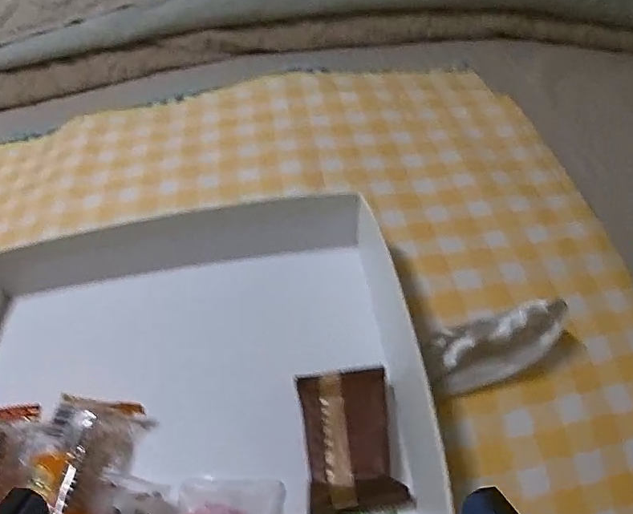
<question>Need depth of the white tray at [181, 248] from the camera. In inches, please. Round it. Leave out the unit.</question>
<answer>15</answer>
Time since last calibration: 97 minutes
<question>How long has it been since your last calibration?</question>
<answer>97 minutes</answer>
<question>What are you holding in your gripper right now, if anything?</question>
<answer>Nothing</answer>
<question>Taking depth into account, what's the distance between the yellow checked cloth at [544, 208] and the white tray at [181, 248]? In inches, please. Round it. Leave out the unit.</question>
<answer>12</answer>
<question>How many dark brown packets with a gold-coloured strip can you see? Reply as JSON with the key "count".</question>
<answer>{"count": 1}</answer>
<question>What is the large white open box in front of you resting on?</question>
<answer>A yellow and white checked cloth</answer>
<question>How far does the surface at [458, 60] lie from the point of view of this shot? In inches, please. Round it. Leave out the unit.</question>
<answer>27</answer>
<question>I'm trying to tell which is farther from the camera, the yellow checked cloth at [544, 208] or the surface at [221, 409].</question>
<answer>yellow checked cloth at [544, 208]</answer>
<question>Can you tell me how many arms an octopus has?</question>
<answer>An octopus has eight arms.</answer>
